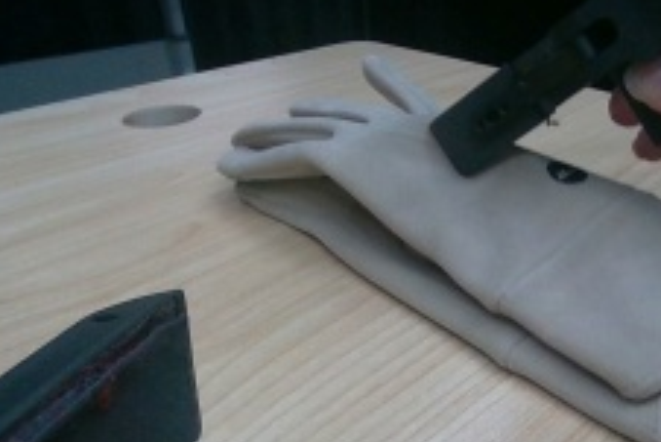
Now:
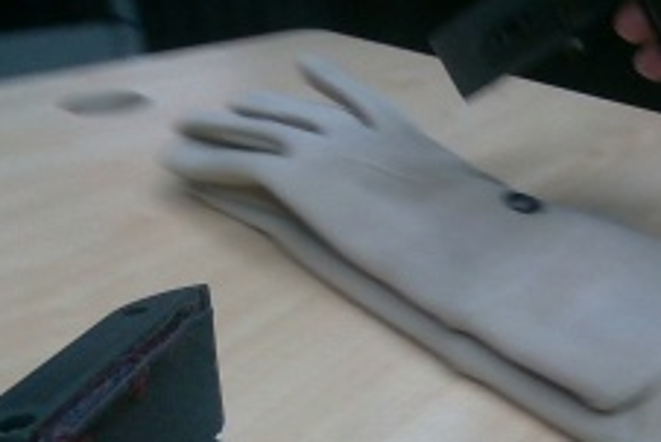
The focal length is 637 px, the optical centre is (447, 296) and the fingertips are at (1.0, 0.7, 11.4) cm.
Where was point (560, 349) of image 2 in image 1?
[593, 332]
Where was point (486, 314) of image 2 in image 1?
[524, 295]
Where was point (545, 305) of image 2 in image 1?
[581, 286]
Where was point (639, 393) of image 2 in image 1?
out of view
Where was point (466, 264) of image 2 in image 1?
[506, 242]
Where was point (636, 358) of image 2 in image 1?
out of view
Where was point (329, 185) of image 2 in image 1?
[380, 166]
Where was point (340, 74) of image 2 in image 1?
[392, 72]
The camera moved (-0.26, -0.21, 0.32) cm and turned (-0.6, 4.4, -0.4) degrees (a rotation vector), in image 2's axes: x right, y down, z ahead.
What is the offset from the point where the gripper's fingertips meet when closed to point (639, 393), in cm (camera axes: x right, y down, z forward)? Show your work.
In image 1: out of view, so can't triangulate
Estimated depth ~ 19.0 cm
Right of the camera = (x - centre x) * depth / focal length = (639 - 447) * 19.0 / 637 = 5.7 cm
Down from the camera = (y - centre y) * depth / focal length = (393 - 296) * 19.0 / 637 = 2.9 cm
Offset = (right, down, depth) - fingertips = (5.7, 2.9, 19.0) - (1.0, 0.7, 11.4) = (4.7, 2.2, 7.6) cm
Would closing now pinch that exact spot? no
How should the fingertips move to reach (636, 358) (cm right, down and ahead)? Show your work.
In image 1: out of view, so can't triangulate
Estimated depth ~ 19.7 cm
Right of the camera = (x - centre x) * depth / focal length = (636 - 447) * 19.7 / 637 = 5.8 cm
Down from the camera = (y - centre y) * depth / focal length = (358 - 296) * 19.7 / 637 = 1.9 cm
Offset = (right, down, depth) - fingertips = (5.8, 1.9, 19.7) - (1.0, 0.7, 11.4) = (4.8, 1.2, 8.3) cm
Would closing now pinch that exact spot? no
